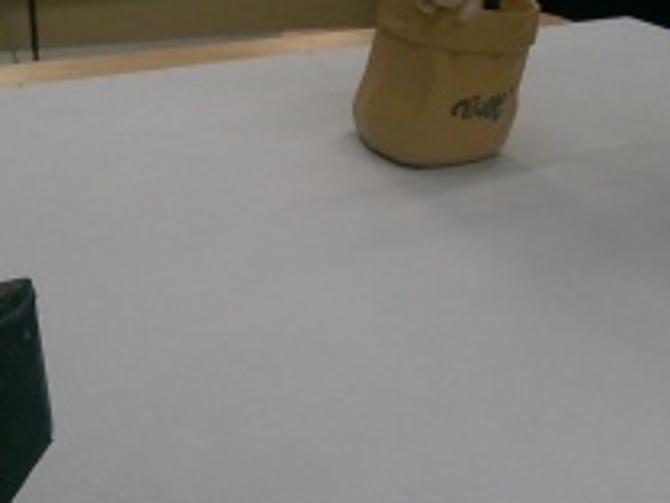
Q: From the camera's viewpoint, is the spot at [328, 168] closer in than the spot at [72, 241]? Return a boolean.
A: false
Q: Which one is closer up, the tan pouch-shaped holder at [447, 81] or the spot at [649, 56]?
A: the tan pouch-shaped holder at [447, 81]
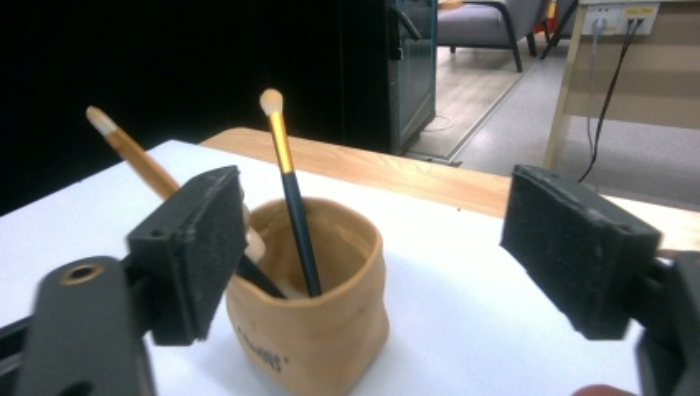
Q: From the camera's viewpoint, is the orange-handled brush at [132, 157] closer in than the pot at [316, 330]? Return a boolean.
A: true
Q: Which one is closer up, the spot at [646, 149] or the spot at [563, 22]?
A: the spot at [646, 149]
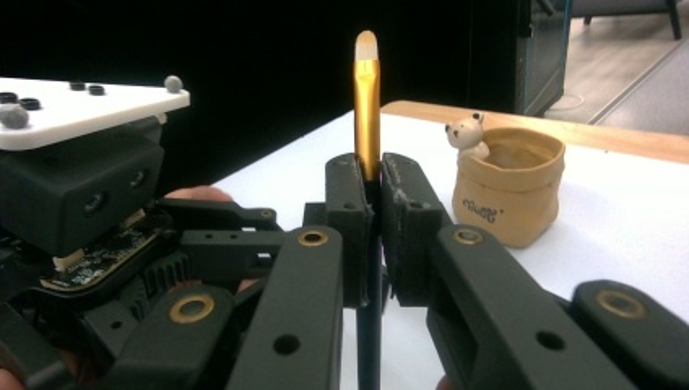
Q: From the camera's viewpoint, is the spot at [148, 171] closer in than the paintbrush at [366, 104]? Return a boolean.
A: false
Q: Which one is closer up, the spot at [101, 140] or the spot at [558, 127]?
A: the spot at [101, 140]
